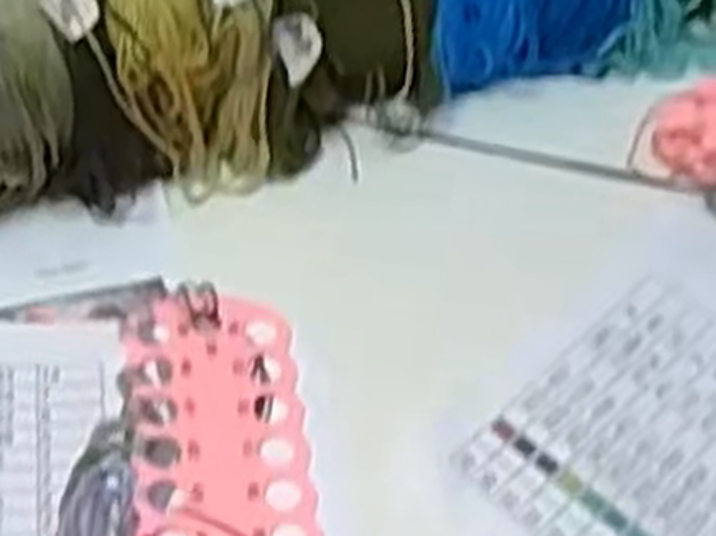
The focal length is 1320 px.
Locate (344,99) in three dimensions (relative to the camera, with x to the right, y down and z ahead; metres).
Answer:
(-0.005, -0.063, 0.491)

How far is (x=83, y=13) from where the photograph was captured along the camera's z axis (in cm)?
42.8

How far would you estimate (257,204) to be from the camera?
0.496 m

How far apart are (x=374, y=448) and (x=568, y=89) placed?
190mm

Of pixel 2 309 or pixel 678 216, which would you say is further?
pixel 678 216

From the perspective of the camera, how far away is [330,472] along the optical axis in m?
0.432

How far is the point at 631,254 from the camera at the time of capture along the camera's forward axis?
49.9 centimetres

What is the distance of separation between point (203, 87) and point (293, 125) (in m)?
0.040

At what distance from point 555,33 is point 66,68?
193mm

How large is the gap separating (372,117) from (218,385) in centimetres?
13.7

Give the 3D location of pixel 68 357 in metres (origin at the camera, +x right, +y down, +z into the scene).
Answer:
(-0.099, 0.031, 0.445)

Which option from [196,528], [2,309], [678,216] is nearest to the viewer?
[196,528]

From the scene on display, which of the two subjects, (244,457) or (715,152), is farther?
(715,152)

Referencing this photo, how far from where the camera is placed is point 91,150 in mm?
451

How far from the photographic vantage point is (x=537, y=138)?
0.534m

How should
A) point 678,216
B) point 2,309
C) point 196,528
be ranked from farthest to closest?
point 678,216 > point 2,309 > point 196,528

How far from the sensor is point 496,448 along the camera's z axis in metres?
0.445

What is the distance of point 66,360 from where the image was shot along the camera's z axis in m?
0.443

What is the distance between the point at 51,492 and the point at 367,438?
105 mm

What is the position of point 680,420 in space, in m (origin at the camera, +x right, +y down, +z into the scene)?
(0.105, 0.050, 0.460)

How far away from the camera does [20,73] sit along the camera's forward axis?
0.429 m
